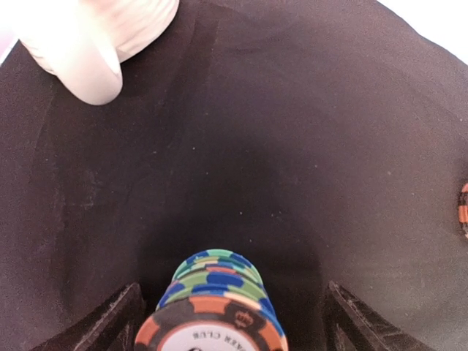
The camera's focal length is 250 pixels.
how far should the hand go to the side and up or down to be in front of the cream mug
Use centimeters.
left by 4.9 / up by 9.9
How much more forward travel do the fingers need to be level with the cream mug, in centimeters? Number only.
1.3
